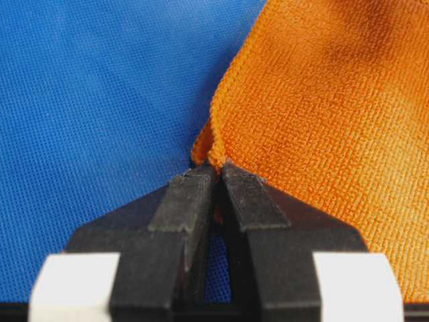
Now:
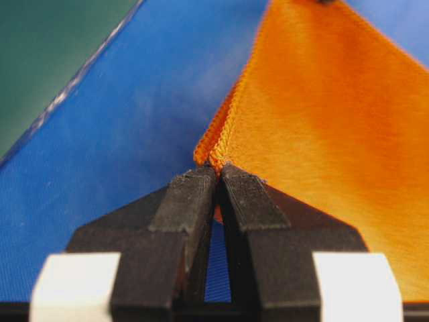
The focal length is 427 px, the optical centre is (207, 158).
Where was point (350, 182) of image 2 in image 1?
[314, 103]
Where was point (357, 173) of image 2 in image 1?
[323, 92]
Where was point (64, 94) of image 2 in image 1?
out of view
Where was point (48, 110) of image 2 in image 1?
out of view
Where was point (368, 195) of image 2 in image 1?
[336, 120]
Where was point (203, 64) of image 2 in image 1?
out of view
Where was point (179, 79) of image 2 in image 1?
out of view
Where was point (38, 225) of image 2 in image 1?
out of view
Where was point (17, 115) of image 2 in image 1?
out of view
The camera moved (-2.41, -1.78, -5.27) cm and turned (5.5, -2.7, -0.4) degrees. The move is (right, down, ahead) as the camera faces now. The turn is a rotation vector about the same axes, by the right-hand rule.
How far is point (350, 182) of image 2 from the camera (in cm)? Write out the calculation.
In image 1: (314, 103)
Lens distortion: small
Without the rotation = (314, 103) rotated by (-5.5, 2.7, 0.4) degrees = (335, 145)
Parallax in y = 145 − 182 = -37 px
Pixels from centre = 145 − 158 = -13 px
Depth = (focal length × move down − pixels from centre × move ahead) / parallax = (427 × (-1.78) − (-13) × (-5.27)) / (-37) = (-760.06 − 68.51) / (-37) = -828.57 / (-37) = 22.4 cm
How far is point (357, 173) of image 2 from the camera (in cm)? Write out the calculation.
In image 1: (323, 92)
Lens distortion: small
Without the rotation = (323, 92) rotated by (-5.5, 2.7, 0.4) degrees = (344, 134)
Parallax in y = 134 − 173 = -39 px
Pixels from centre = 134 − 158 = -24 px
Depth = (focal length × move down − pixels from centre × move ahead) / parallax = (427 × (-1.78) − (-24) × (-5.27)) / (-39) = (-760.06 − 126.48) / (-39) = -886.54 / (-39) = 22.7 cm
